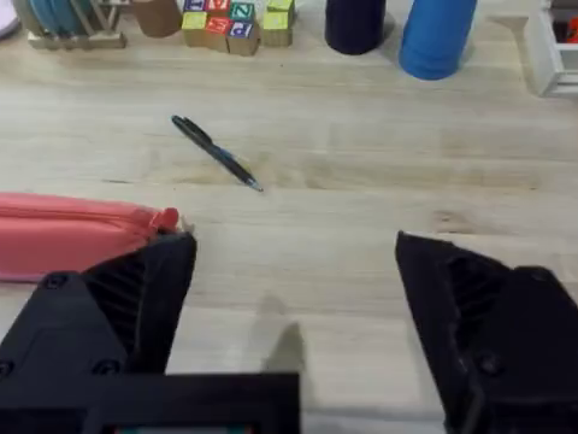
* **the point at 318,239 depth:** 45.5 cm.
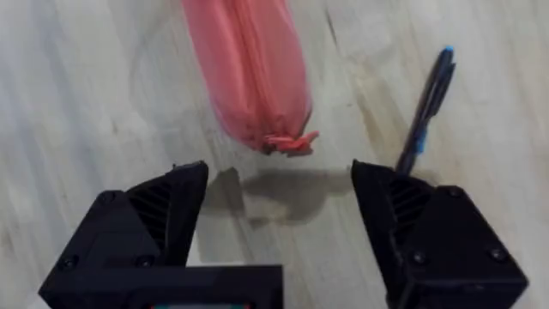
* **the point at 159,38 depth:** 28.0 cm.
